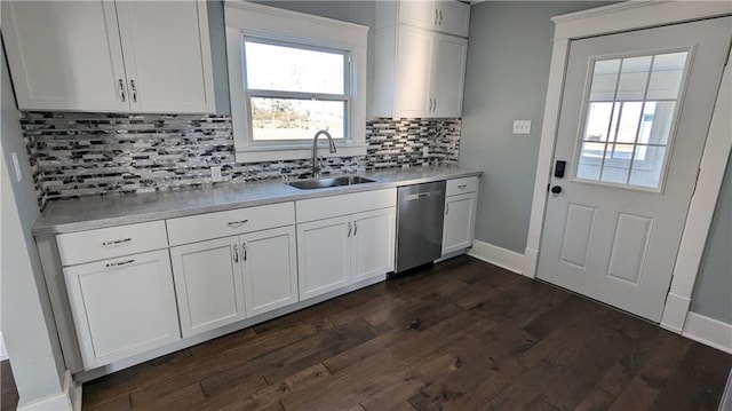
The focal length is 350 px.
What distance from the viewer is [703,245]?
2.20 metres

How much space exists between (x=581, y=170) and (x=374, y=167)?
1724 mm

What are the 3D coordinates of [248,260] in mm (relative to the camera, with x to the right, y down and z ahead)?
(-731, 342, 2195)

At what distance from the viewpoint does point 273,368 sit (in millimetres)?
2006

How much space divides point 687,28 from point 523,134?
1.18 m

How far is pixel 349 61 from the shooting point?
297 centimetres

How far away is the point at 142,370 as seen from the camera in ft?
6.48

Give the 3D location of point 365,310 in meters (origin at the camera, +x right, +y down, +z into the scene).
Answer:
(0.00, 0.78, 2.60)

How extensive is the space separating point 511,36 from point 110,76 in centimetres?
295

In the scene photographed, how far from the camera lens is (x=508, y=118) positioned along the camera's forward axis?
124 inches

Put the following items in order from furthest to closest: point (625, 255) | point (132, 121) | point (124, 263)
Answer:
point (625, 255) → point (132, 121) → point (124, 263)

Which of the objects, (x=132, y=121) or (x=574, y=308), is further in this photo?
(x=574, y=308)

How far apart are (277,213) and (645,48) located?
103 inches

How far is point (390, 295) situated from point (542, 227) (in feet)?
4.74

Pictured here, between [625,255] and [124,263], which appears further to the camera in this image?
[625,255]

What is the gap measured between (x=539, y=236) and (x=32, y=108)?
11.4 ft

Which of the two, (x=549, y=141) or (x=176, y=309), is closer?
(x=176, y=309)

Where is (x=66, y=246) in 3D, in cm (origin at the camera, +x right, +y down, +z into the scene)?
(-140, 19, 165)

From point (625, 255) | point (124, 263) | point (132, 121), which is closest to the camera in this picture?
point (124, 263)

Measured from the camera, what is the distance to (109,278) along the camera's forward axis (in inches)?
69.9

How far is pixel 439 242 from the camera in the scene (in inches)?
129

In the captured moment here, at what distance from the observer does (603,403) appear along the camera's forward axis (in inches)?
70.6

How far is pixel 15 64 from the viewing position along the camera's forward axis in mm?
1625
